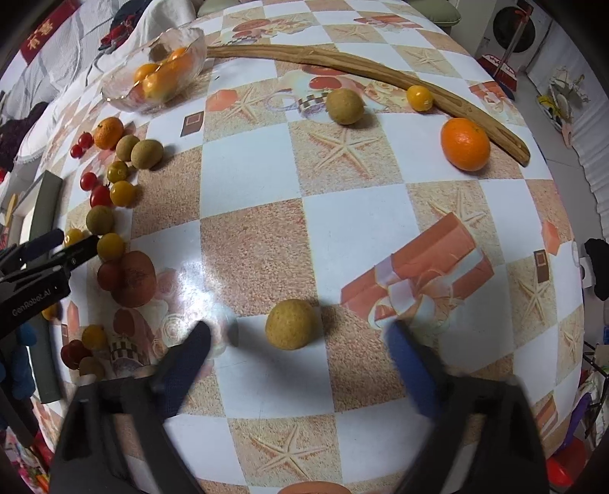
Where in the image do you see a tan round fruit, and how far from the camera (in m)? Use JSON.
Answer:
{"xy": [291, 324], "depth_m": 0.101}

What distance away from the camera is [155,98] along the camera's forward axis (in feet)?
0.48

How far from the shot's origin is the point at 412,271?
0.12 metres

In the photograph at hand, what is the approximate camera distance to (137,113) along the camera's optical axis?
0.18 metres

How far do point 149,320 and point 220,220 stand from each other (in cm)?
8.5

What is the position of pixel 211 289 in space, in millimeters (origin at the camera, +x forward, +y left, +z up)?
(131, 51, -18)

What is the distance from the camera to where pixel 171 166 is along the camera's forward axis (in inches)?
5.97

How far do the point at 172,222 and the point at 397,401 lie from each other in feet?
0.60

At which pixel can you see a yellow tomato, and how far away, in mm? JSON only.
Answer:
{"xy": [420, 98], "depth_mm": 127}

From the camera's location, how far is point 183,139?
156mm

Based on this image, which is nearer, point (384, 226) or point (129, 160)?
point (384, 226)

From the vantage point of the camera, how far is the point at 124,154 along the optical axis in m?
0.14

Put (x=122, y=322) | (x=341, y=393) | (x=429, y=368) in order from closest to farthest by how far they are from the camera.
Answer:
(x=429, y=368), (x=341, y=393), (x=122, y=322)

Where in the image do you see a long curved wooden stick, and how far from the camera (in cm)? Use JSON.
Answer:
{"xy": [368, 67], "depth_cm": 14.3}

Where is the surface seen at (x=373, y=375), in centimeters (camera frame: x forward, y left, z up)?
(11.3, -4.2, -6.4)

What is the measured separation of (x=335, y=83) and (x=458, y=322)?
199 millimetres

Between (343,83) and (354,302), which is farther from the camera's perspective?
(343,83)

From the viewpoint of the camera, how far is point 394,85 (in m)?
0.15

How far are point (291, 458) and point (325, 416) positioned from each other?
0.131 ft

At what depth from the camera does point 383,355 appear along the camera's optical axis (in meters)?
0.12
